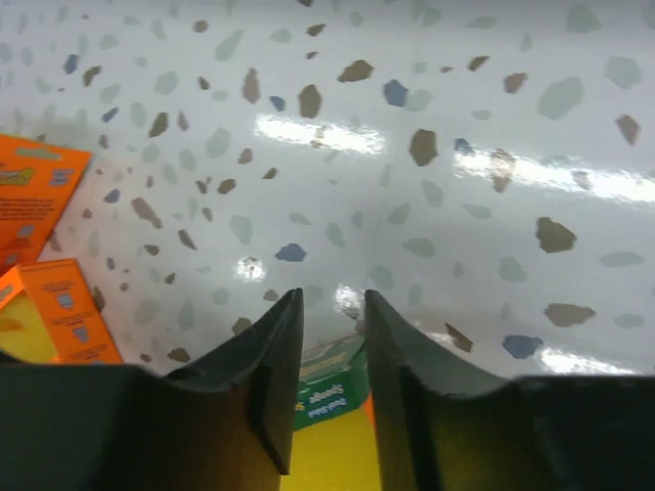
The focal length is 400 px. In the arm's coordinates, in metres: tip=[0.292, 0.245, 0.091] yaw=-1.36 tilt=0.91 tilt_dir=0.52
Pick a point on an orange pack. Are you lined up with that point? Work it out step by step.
Orange pack: at (51, 321)
Going straight down, the gripper lands at: (386, 280)
Error right in the image ≈ -0.217 m
Error up in the image ≈ -0.031 m
Image right, in the arm's axes = (cos(yaw), sin(yaw)) = (cos(-1.36), sin(-1.36)) = (0.209, -0.978)
Image up, in the arm's axes = (-sin(yaw), cos(yaw)) = (0.978, 0.209)
Move = error right × image right + error up × image up = -0.217 × (0.209, -0.978) + (-0.031) × (0.978, 0.209) = (-0.076, 0.206) m
Goal = tip + move = (0.292, 0.245) + (-0.076, 0.206) = (0.216, 0.451) m
Distance to move = √((-0.076)² + 0.206²) = 0.220 m
Lined up (within 0.02 m)? 0.220 ≥ 0.02, so no
